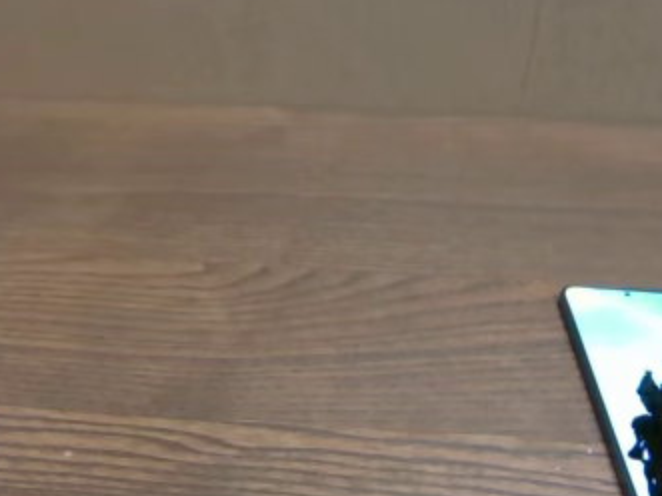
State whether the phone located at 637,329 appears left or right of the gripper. right
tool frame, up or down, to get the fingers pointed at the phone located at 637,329 down
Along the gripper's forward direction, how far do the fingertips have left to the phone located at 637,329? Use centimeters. approx. 21.0 centimeters
